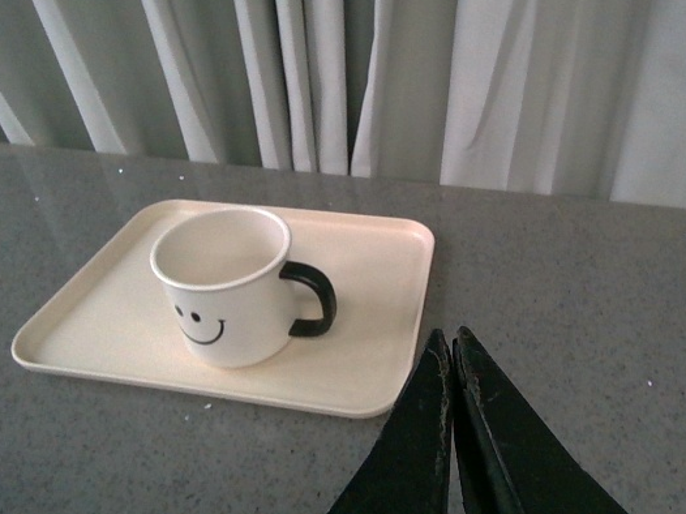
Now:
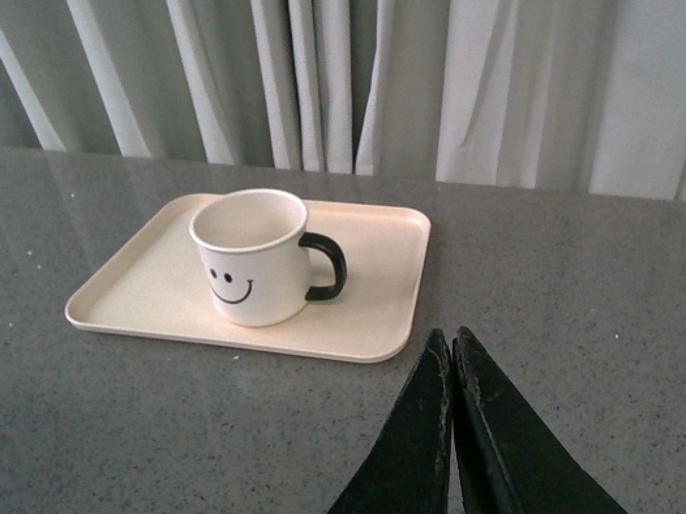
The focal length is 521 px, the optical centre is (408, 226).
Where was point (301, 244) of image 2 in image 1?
[283, 276]
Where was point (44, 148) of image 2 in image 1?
[11, 141]
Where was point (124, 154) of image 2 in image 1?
[97, 150]
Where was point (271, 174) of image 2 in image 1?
[258, 174]
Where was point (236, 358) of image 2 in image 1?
[208, 407]
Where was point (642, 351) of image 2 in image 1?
[680, 403]
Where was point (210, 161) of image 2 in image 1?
[191, 158]
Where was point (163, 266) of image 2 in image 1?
[131, 288]
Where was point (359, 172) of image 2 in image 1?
[355, 174]
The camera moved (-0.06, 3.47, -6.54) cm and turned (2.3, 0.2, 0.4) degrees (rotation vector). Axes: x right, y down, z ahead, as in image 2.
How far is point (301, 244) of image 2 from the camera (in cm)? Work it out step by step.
In image 1: (283, 276)
Lens distortion: small
Without the rotation = (283, 276) rotated by (-2.3, -0.2, -0.4) degrees = (281, 298)
Parallax in y = 298 - 244 = 54 px
Pixels from centre = 298 - 226 = 72 px
Depth = (focal length * move down - pixels from centre * move ahead) / parallax = (521 * 3.47 - 72 * (-6.54)) / 54 = (1807.87 - (-470.88)) / 54 = 2278.75 / 54 = 42.2 cm
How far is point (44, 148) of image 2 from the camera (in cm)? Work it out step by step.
In image 1: (11, 141)
Lens distortion: small
Without the rotation = (11, 141) rotated by (-2.3, -0.2, -0.4) degrees = (10, 165)
Parallax in x = 10 - 44 = -34 px
Pixels from centre = 10 - 408 = -398 px
Depth = (focal length * move right - pixels from centre * move ahead) / parallax = (521 * (-0.06) - (-398) * (-6.54)) / (-34) = (-31.26 - 2602.92) / (-34) = -2634.18 / (-34) = 77.5 cm
